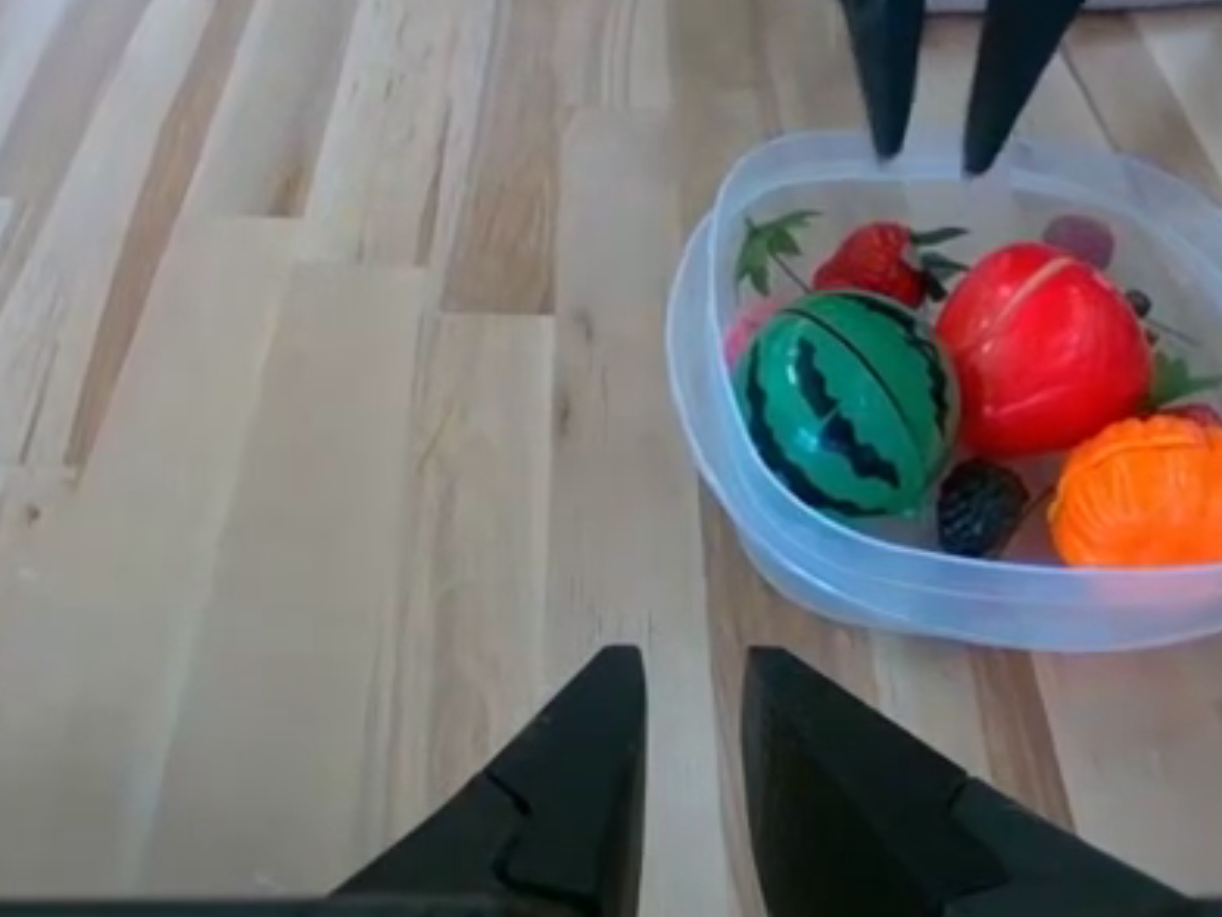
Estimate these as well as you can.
<question>Splitting the image down the middle, would the left piece hold less or more of the green-striped watermelon than the right piece?</question>
<answer>Less</answer>
<question>Which way do you tap the green-striped watermelon, left or right in this view, to close the gap between it and the round red toy tomato at <1036, 325>?</question>
<answer>Right</answer>
